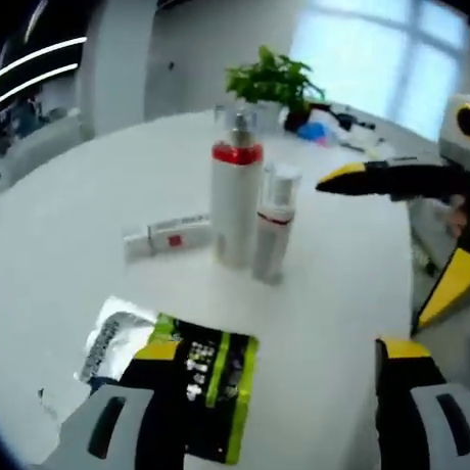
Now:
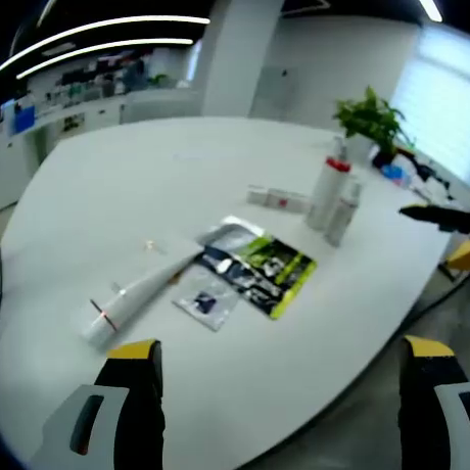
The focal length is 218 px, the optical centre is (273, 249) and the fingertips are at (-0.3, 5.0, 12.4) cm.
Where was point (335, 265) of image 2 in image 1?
[283, 318]
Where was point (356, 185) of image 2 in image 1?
[280, 183]
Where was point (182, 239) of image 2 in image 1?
[64, 378]
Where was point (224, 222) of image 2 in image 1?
[103, 317]
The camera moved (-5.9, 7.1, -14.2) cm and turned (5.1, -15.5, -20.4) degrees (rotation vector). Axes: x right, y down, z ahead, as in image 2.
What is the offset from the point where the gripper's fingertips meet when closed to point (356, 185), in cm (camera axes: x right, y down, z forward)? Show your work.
In image 1: (280, 183)
Lens distortion: too large to triangulate
Depth ≈ 29.6 cm
Right of the camera ≈ 12.2 cm
Down from the camera ≈ -9.5 cm
From the fingertips = (right, down, depth) - fingertips = (12.2, -9.5, 29.6) - (-0.3, 5.0, 12.4) = (12.5, -14.5, 17.2) cm
If I closed now, would that point be between the fingertips? no
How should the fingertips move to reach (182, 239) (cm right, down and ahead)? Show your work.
In image 1: (64, 378)
Lens distortion: too large to triangulate
Depth ≈ 27.8 cm
Right of the camera ≈ -12.5 cm
Down from the camera ≈ -1.4 cm
From the fingertips = (right, down, depth) - fingertips = (-12.5, -1.4, 27.8) - (-0.3, 5.0, 12.4) = (-12.2, -6.4, 15.4) cm
If I closed now, would that point be between the fingertips? no
